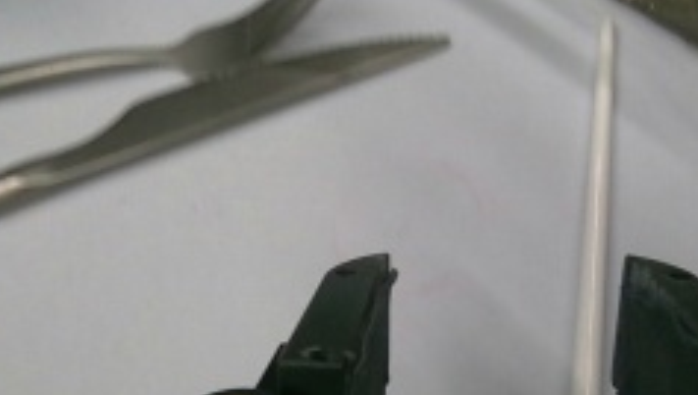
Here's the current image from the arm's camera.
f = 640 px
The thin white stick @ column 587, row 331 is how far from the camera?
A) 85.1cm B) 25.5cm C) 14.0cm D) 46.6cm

C)

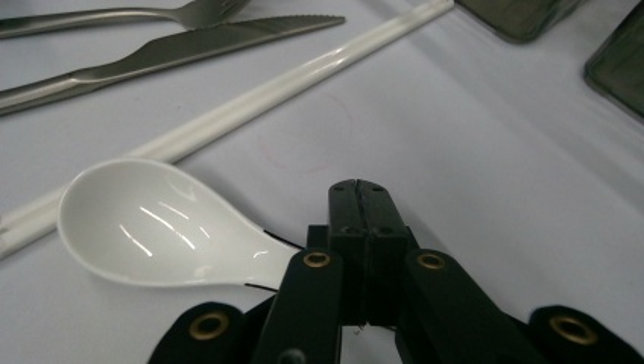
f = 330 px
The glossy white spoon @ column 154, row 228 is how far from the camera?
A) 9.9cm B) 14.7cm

A)

